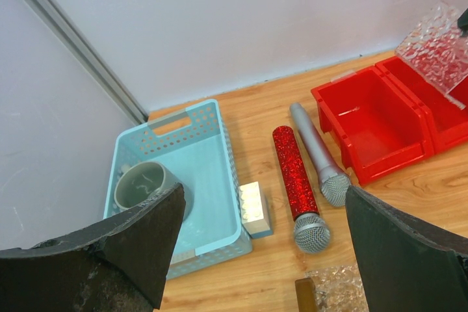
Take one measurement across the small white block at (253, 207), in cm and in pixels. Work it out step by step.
Actual size ≈ 8.4 cm
Endpoints: (249, 182), (259, 237)
Apparent size = √((259 − 249)² + (237 − 182)²) = 56 px
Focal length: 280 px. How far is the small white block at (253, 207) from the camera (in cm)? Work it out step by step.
Depth = focal length × actual size ÷ apparent size = 280 × 8.4 ÷ 56 = 42.0 cm
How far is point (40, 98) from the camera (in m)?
0.469
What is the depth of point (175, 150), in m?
0.596
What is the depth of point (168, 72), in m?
0.645
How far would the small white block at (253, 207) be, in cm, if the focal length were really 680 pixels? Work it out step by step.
Depth = focal length × actual size ÷ apparent size = 680 × 8.4 ÷ 56 = 102.0 cm
